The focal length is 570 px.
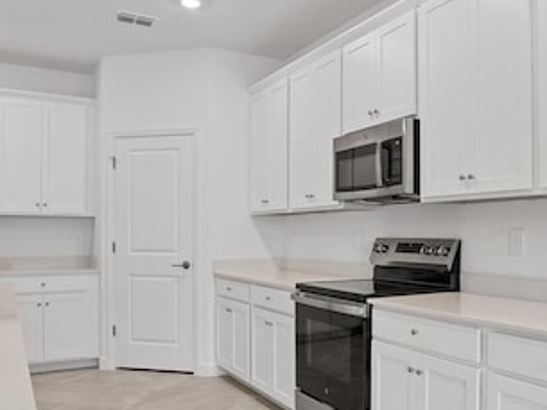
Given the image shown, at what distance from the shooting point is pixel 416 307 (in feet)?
7.71

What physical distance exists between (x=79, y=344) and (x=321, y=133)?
9.20 feet

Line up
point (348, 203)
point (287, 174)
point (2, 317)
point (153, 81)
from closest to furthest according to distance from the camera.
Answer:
point (2, 317)
point (348, 203)
point (287, 174)
point (153, 81)

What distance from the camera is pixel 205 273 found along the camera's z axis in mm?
4746

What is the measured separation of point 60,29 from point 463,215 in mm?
3283

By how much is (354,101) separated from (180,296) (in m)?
2.29

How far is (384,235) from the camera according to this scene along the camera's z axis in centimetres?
359

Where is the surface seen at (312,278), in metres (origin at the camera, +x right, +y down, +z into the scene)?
(0.28, 0.51, 3.95)

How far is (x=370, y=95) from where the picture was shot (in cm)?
325

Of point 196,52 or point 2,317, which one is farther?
point 196,52

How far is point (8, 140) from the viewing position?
16.9ft

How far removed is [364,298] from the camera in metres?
2.70

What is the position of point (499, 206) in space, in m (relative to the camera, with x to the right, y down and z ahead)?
(1.11, 0.01, 2.68)

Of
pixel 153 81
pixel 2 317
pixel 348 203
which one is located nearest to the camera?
pixel 2 317

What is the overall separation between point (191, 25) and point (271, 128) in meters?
0.91

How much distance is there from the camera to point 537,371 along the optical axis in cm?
175

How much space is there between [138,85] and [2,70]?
4.24 feet

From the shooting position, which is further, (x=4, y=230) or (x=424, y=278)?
(x=4, y=230)

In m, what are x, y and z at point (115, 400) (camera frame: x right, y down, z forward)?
(-1.06, 1.35, 4.09)

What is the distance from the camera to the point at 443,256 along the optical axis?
2.95 metres

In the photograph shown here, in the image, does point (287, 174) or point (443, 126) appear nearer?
point (443, 126)

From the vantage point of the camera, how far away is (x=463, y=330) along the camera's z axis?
2073mm

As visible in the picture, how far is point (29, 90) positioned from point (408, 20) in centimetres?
382
